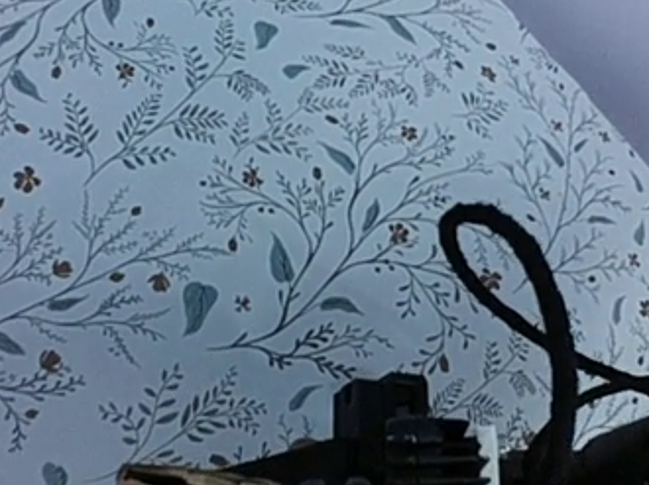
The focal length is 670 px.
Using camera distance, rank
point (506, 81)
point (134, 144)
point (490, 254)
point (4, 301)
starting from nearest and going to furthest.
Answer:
1. point (4, 301)
2. point (134, 144)
3. point (490, 254)
4. point (506, 81)

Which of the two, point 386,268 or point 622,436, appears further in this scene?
point 386,268

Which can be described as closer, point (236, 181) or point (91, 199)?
point (91, 199)

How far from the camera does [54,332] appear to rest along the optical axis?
0.34 meters

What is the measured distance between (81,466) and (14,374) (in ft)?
0.19

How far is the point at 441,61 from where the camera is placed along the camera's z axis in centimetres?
55.2

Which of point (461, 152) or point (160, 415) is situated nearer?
point (160, 415)

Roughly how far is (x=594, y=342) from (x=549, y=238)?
9.0 cm

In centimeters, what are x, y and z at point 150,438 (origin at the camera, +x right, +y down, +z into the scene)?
(-9.0, 10.4, 33.3)

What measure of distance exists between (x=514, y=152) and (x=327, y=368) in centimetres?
25.9

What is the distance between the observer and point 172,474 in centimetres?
14.1

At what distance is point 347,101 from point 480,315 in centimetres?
18.4

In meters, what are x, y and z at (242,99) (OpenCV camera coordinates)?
(-0.057, -0.099, 0.455)

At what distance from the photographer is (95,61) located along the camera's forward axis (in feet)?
1.38

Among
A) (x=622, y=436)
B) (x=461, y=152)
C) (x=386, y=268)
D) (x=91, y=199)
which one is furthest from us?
(x=461, y=152)

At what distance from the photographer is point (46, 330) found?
336mm

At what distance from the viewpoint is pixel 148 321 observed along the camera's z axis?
0.36 metres

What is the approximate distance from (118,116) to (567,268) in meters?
0.35

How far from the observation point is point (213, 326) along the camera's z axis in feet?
1.23

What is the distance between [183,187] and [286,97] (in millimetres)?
112

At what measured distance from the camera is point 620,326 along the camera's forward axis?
1.623 feet

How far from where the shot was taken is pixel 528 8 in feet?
2.27

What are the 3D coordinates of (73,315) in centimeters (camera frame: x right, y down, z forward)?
(-13.5, 4.1, 34.6)
